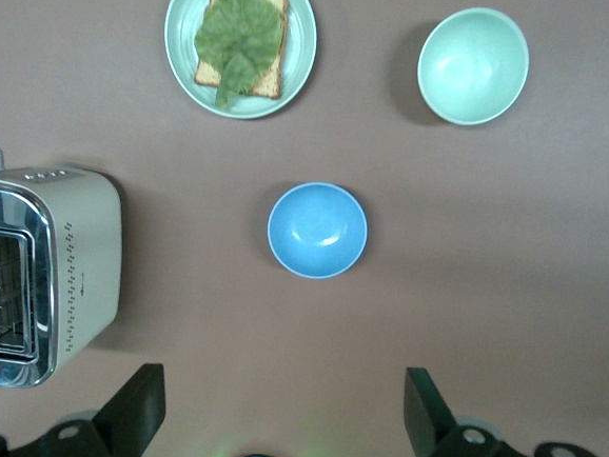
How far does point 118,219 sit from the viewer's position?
1.956ft

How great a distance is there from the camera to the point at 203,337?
661 millimetres

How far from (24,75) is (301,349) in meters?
0.573

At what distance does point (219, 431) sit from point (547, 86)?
741 mm

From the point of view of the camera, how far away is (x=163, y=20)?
558 mm

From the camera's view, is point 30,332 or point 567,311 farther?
point 567,311

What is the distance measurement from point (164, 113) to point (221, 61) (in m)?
0.116

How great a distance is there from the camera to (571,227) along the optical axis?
593 mm

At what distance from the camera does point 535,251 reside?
60.3 cm

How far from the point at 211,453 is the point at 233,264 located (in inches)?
13.89

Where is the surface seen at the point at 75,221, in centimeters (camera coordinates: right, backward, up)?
(-27.6, -49.2, 0.8)

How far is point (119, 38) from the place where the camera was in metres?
0.565

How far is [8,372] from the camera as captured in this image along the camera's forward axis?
49.6cm

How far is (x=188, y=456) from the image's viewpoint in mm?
714

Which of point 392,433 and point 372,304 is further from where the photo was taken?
point 392,433

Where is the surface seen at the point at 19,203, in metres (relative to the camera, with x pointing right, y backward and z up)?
(-0.306, -0.440, 0.026)

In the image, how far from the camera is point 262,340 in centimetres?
65.8

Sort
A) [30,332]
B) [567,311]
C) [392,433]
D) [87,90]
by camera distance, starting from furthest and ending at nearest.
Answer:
[392,433] → [567,311] → [87,90] → [30,332]

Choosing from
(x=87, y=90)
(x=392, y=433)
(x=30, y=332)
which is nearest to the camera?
(x=30, y=332)

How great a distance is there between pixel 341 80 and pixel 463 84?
0.164 meters

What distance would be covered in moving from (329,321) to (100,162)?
0.421 metres

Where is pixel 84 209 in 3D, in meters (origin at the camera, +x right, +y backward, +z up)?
(-0.276, -0.514, 0.024)
